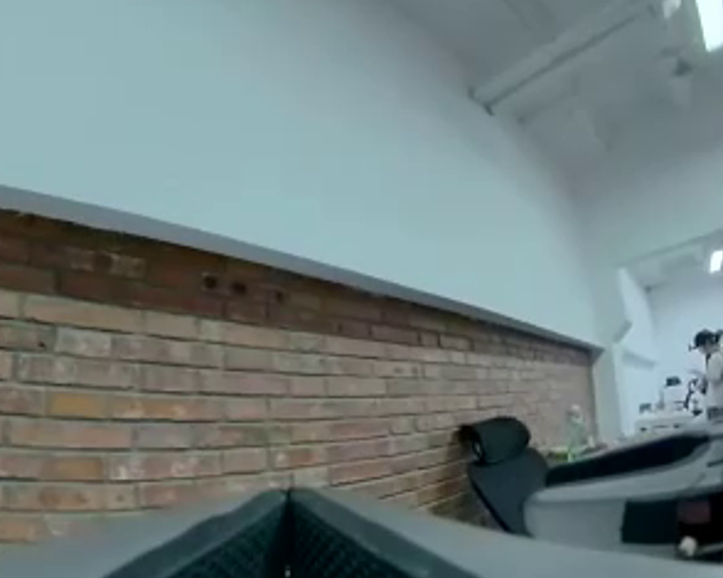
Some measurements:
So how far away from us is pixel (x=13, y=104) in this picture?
Maybe 0.441 m.
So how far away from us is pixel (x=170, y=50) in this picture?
Maybe 0.712 m.
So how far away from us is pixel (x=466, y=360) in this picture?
Maybe 1.458 m.
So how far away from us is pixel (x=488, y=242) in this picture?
Maybe 1.574 m.
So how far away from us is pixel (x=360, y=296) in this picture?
Maybe 1.117 m.
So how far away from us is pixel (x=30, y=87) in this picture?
Maybe 0.467 m.
